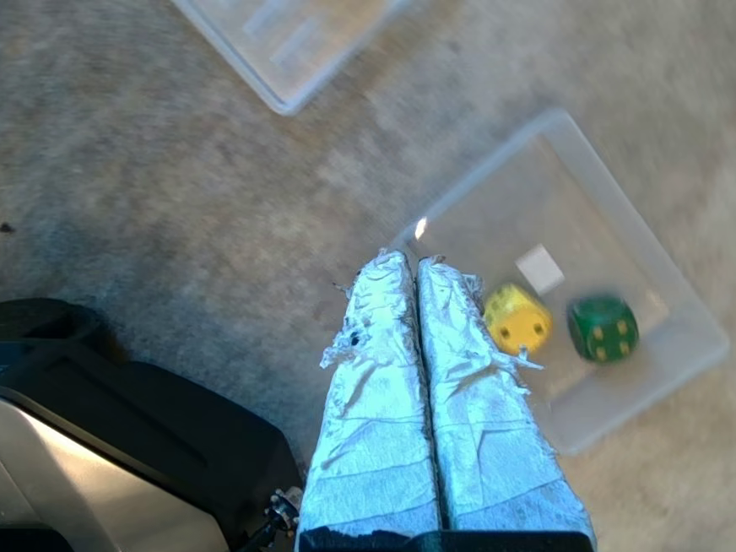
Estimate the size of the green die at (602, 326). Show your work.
Real size ≈ 6.4 cm
Edges: (595, 296), (611, 362)
Size in pixels = √((611 - 595)² + (362 - 296)²) = 68 px
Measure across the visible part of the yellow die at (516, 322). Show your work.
Real size ≈ 6.4 cm
Edges: (490, 296), (540, 346)
Size in pixels = √((540 - 490)² + (346 - 296)²) = 71 px
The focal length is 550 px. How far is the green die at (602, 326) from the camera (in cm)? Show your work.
Distance = focal length × real size / size in pixels = 550 × 6.4 / 68 = 51.8 cm
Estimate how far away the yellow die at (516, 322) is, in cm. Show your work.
Distance = focal length × real size / size in pixels = 550 × 6.4 / 71 = 49.6 cm
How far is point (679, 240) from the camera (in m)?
0.514
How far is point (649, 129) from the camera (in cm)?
47.8
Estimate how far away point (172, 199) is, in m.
0.508
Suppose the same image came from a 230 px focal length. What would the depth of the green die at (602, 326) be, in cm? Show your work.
Distance = focal length × real size / size in pixels = 230 × 6.4 / 68 = 21.6 cm
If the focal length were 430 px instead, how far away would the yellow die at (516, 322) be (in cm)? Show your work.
Distance = focal length × real size / size in pixels = 430 × 6.4 / 71 = 38.8 cm
